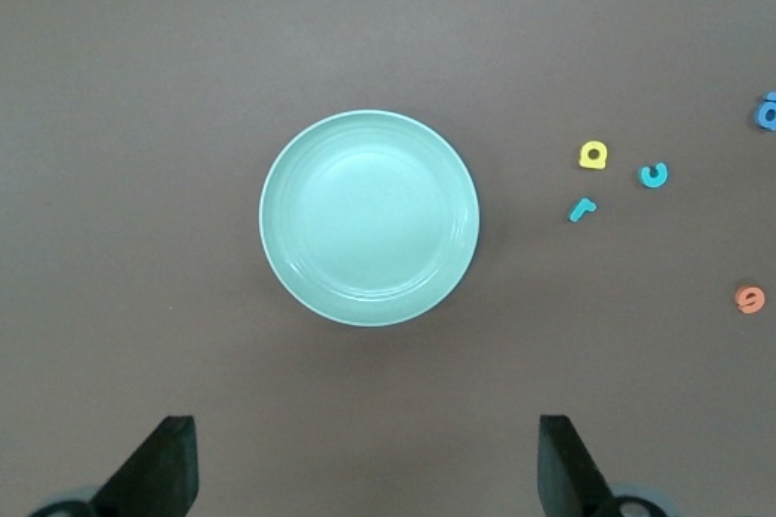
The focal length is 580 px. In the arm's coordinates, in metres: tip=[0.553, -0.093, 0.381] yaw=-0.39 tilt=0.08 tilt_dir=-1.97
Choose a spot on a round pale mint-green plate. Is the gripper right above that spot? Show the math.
Round pale mint-green plate: pixel (367, 219)
Where the gripper would land: (395, 205)
Offset right in the image: about -0.025 m
Offset up in the image: about -0.012 m
Image right, in the arm's axes = (cos(yaw), sin(yaw)) = (cos(-0.39), sin(-0.39)) = (0.925, -0.380)
Image up, in the arm's axes = (-sin(yaw), cos(yaw)) = (0.380, 0.925)
Move = offset right * image right + offset up * image up = -0.025 * (0.925, -0.380) + (-0.012) * (0.380, 0.925) = (-0.028, -0.002) m
Target = tip + move = (0.553, -0.093) + (-0.028, -0.002) = (0.525, -0.095) m
Length of the move = sqrt((-0.028)^2 + (-0.002)^2) = 0.028 m
Lined up (within 0.02 m)? 0.028 >= 0.02, so no
